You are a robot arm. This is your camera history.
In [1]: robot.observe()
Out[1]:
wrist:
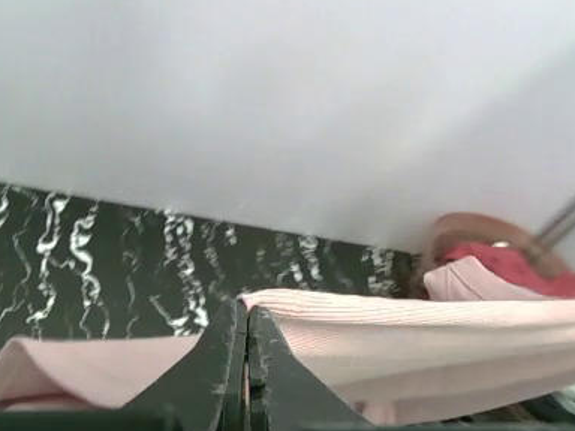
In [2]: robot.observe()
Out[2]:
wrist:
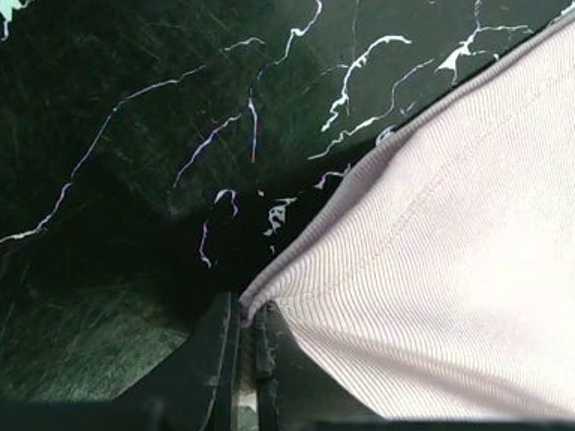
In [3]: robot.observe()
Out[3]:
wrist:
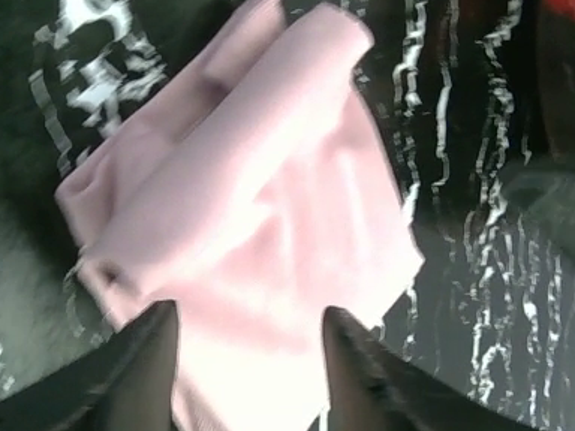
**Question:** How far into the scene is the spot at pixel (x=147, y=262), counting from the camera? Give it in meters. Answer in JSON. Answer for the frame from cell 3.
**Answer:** {"estimate_m": 0.186}

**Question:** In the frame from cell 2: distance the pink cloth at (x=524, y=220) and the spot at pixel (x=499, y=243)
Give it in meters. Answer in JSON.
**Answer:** {"estimate_m": 0.014}

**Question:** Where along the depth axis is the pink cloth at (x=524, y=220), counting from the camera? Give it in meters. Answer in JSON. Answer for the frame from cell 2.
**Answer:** {"estimate_m": 0.214}

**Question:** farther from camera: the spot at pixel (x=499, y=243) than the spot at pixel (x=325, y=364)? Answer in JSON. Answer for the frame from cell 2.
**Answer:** {"estimate": true}

